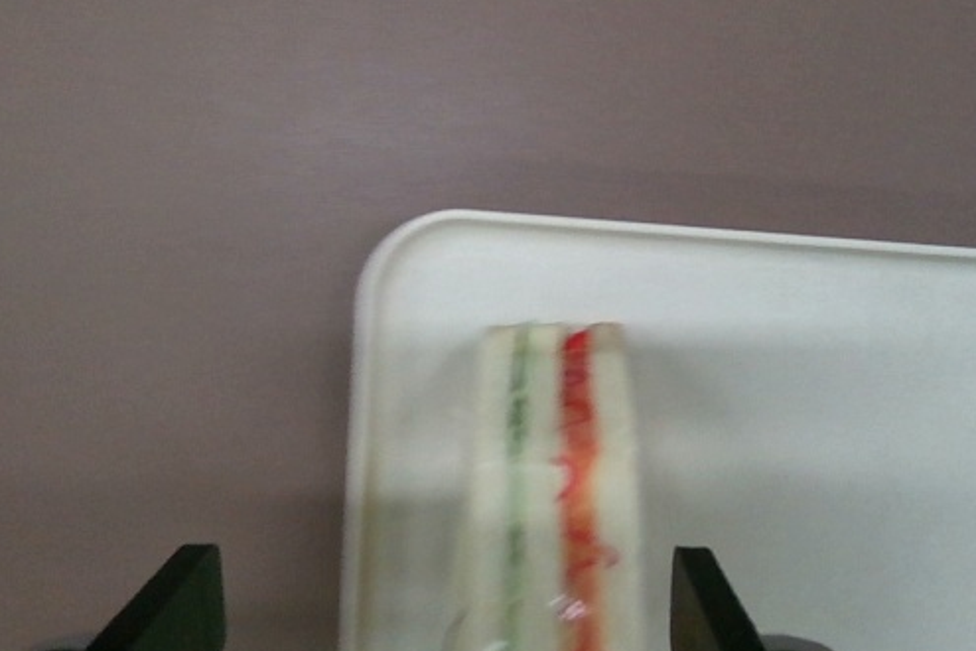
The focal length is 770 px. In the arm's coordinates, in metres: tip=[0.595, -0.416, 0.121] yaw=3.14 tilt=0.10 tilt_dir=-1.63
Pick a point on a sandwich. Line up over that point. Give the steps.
Sandwich: pixel (545, 561)
Spot straight below the gripper: (466, 477)
Offset right in the image ≈ 0.022 m
Offset up in the image ≈ -0.017 m
Image right, in the arm's axes = (cos(yaw), sin(yaw)) = (cos(3.14), sin(3.14)) = (-1.000, 0.002)
Image up, in the arm's axes = (-sin(yaw), cos(yaw)) = (-0.002, -1.000)
Move = offset right · image right + offset up · image up = 0.022 · (-1.000, 0.002) + (-0.017) · (-0.002, -1.000) = (-0.022, 0.017) m
Goal = tip + move = (0.595, -0.416) + (-0.022, 0.017) = (0.573, -0.399) m
Distance to move = √((-0.022)² + 0.017²) = 0.028 m
Lined up before moving (within 0.02 m)? 0.028 ≥ 0.02, so no
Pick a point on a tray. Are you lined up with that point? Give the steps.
Tray: pixel (900, 442)
Spot straight below the gripper: (466, 477)
Offset right in the image ≈ 0.158 m
Offset up in the image ≈ -0.007 m, after correcting for the viewing angle (in raw pixels, the point is above the landing spot)
Image right, in the arm's axes = (cos(yaw), sin(yaw)) = (cos(3.14), sin(3.14)) = (-1.000, 0.002)
Image up, in the arm's axes = (-sin(yaw), cos(yaw)) = (-0.002, -1.000)
Move = offset right · image right + offset up · image up = 0.158 · (-1.000, 0.002) + (-0.007) · (-0.002, -1.000) = (-0.158, 0.007) m
Goal = tip + move = (0.595, -0.416) + (-0.158, 0.007) = (0.437, -0.409) m
Distance to move = √((-0.158)² + 0.007²) = 0.158 m
Lined up (within 0.02 m)? 0.158 ≥ 0.02, so no
